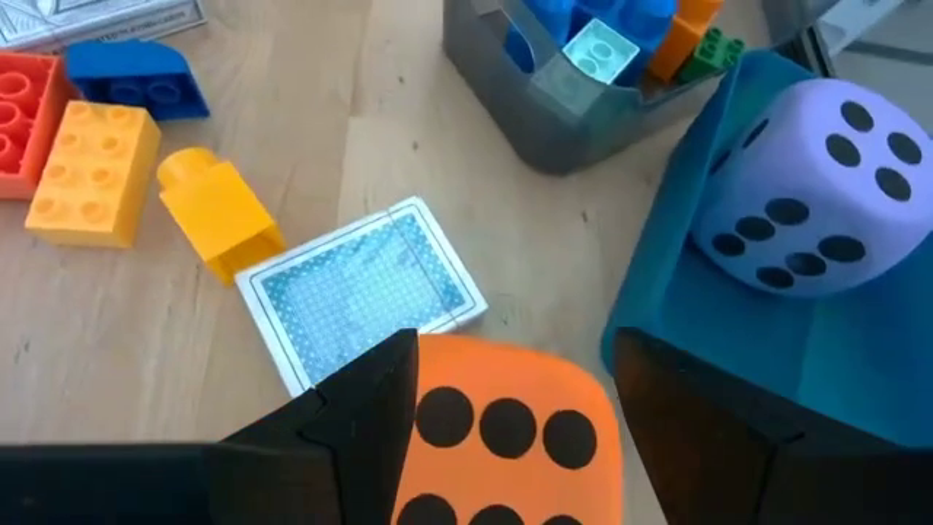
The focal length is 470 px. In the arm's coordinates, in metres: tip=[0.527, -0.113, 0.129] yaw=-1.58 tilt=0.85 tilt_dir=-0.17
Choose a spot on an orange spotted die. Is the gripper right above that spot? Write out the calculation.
Orange spotted die: at (502, 423)
Where the gripper would land: (481, 381)
Gap right in the image ≈ 0.006 m
Gap up in the image ≈ -0.012 m
Image right, in the arm's axes = (cos(yaw), sin(yaw)) = (cos(-1.58), sin(-1.58)) = (-0.009, -1.000)
Image up, in the arm's axes = (-sin(yaw), cos(yaw)) = (1.000, -0.009)
Move = gap right · image right + gap up · image up = 0.006 · (-0.009, -1.000) + (-0.012) · (1.000, -0.009) = (-0.012, -0.006) m
Goal = tip + move = (0.527, -0.113) + (-0.012, -0.006) = (0.515, -0.119) m
Distance to move = √((-0.012)² + (-0.006)²) = 0.013 m
Lined up (within 0.02 m)? 0.013 < 0.02, so yes
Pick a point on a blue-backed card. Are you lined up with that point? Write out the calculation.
Blue-backed card: at (365, 292)
Where the gripper would land: (481, 381)
Gap right in the image ≈ -0.039 m
Gap up in the image ≈ 0.050 m
Image right, in the arm's axes = (cos(yaw), sin(yaw)) = (cos(-1.58), sin(-1.58)) = (-0.009, -1.000)
Image up, in the arm's axes = (-sin(yaw), cos(yaw)) = (1.000, -0.009)
Move = gap right · image right + gap up · image up = -0.039 · (-0.009, -1.000) + 0.050 · (1.000, -0.009) = (0.050, 0.039) m
Goal = tip + move = (0.527, -0.113) + (0.050, 0.039) = (0.577, -0.074) m
Distance to move = √(0.050² + 0.039²) = 0.063 m
Lined up (within 0.02 m)? 0.063 ≥ 0.02, so no
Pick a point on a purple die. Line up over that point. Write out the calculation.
Purple die: at (817, 190)
Where the gripper would land: (481, 381)
Gap right in the image ≈ 0.144 m
Gap up in the image ≈ 0.085 m
Image right, in the arm's axes = (cos(yaw), sin(yaw)) = (cos(-1.58), sin(-1.58)) = (-0.009, -1.000)
Image up, in the arm's axes = (-sin(yaw), cos(yaw)) = (1.000, -0.009)
Move = gap right · image right + gap up · image up = 0.144 · (-0.009, -1.000) + 0.085 · (1.000, -0.009) = (0.084, -0.145) m
Goal = tip + move = (0.527, -0.113) + (0.084, -0.145) = (0.611, -0.258) m
Distance to move = √(0.084² + (-0.145)²) = 0.168 m
Lined up to begin with (within 0.02 m)? 0.168 ≥ 0.02, so no
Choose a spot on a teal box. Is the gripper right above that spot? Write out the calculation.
Teal box: at (685, 292)
Where the gripper would land: (481, 381)
Gap right in the image ≈ 0.130 m
Gap up in the image ≈ 0.071 m
Image right, in the arm's axes = (cos(yaw), sin(yaw)) = (cos(-1.58), sin(-1.58)) = (-0.009, -1.000)
Image up, in the arm's axes = (-sin(yaw), cos(yaw)) = (1.000, -0.009)
Move = gap right · image right + gap up · image up = 0.130 · (-0.009, -1.000) + 0.071 · (1.000, -0.009) = (0.070, -0.131) m
Goal = tip + move = (0.527, -0.113) + (0.070, -0.131) = (0.597, -0.244) m
Distance to move = √(0.070² + (-0.131)²) = 0.149 m
Lined up (within 0.02 m)? 0.149 ≥ 0.02, so no
